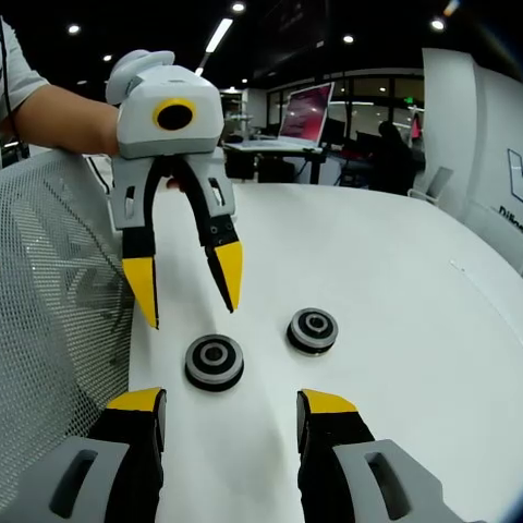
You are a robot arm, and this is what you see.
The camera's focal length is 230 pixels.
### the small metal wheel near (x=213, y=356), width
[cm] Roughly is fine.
4 cm.

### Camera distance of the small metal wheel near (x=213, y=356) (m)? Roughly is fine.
0.16 m.

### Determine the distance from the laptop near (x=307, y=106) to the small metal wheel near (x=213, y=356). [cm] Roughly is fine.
83 cm.

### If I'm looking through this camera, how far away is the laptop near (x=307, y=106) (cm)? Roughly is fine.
60 cm.

